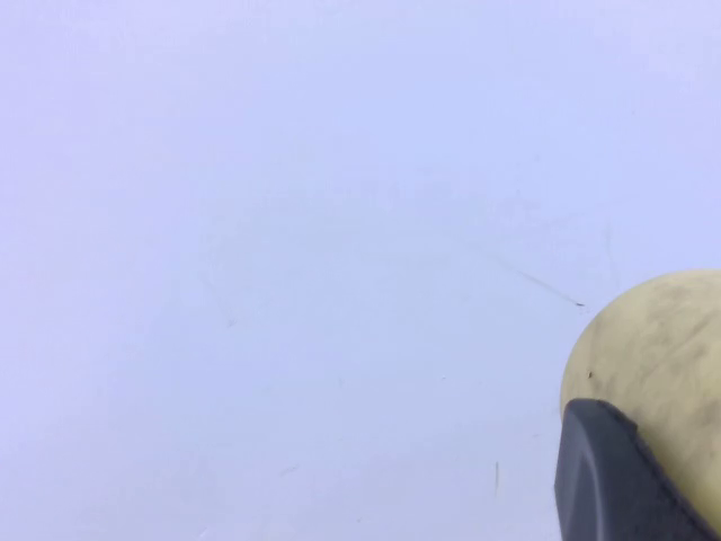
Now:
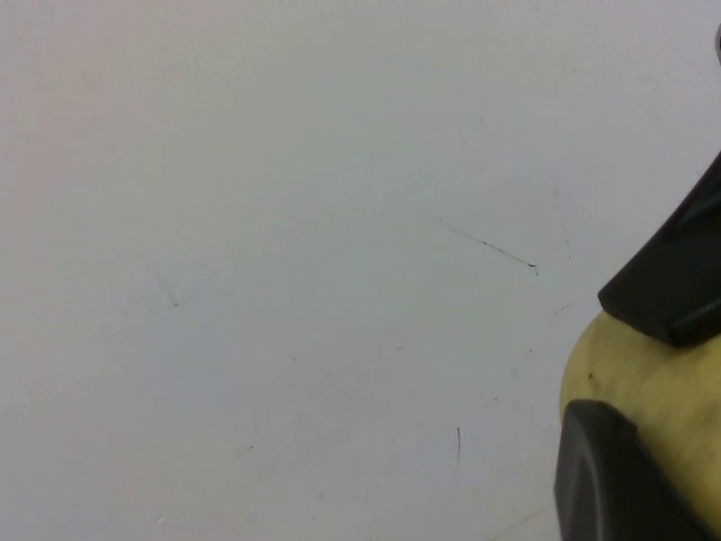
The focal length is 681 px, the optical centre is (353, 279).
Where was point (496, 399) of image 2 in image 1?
[535, 438]
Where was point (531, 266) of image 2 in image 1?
[577, 307]
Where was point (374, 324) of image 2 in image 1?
[419, 355]
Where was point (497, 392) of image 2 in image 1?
[537, 431]
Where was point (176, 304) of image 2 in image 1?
[228, 326]
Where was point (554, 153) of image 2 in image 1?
[606, 196]
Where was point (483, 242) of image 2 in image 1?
[531, 281]
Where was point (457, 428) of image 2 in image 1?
[496, 465]
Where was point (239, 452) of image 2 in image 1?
[280, 474]
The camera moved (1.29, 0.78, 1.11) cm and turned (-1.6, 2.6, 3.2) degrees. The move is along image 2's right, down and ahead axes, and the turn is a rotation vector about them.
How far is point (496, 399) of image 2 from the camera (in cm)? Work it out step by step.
Match in image 1: (535, 438)
Lens distortion: small
Corrected for the turn = (535, 438) rotated by (1.6, -2.6, -3.2) degrees = (509, 407)
Parallax in x = 509 - 496 = 13 px
Pixels from centre = 509 - 353 = 156 px
Depth = (focal length * move right - pixels from centre * move ahead) / parallax = (681 * 1.29 - 156 * 1.11) / 13 = (878.49 - 173.16) / 13 = 705.33 / 13 = 54.3 cm
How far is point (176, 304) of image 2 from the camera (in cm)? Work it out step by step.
Match in image 1: (228, 326)
Lens distortion: small
Corrected for the turn = (228, 326) rotated by (1.6, -2.6, -3.2) degrees = (198, 315)
Parallax in x = 198 - 176 = 22 px
Pixels from centre = 198 - 353 = -155 px
Depth = (focal length * move right - pixels from centre * move ahead) / parallax = (681 * 1.29 - (-155) * 1.11) / 22 = (878.49 - (-172.05)) / 22 = 1050.54 / 22 = 47.8 cm
